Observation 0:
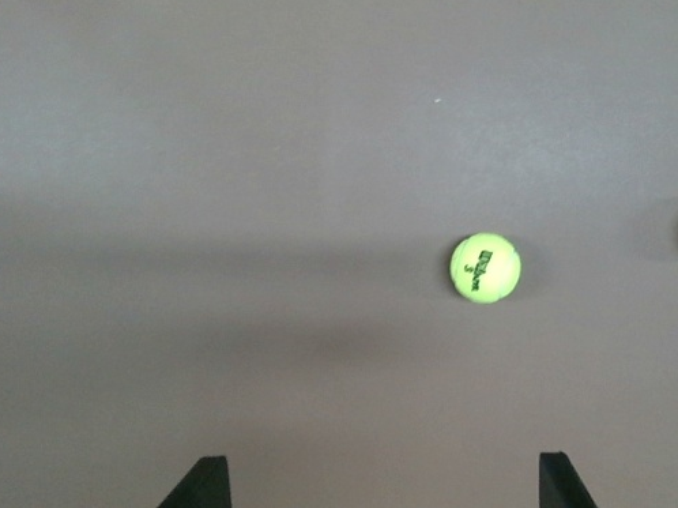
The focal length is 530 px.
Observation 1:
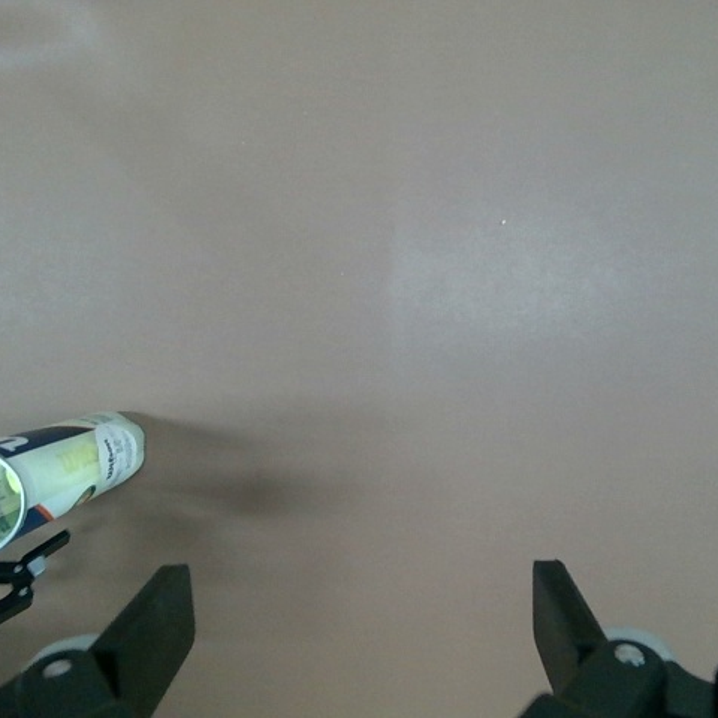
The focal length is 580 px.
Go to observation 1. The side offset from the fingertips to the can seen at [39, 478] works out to 23.8 cm to the left.
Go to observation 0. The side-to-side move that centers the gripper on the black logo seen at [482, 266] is 7.3 cm to the right.
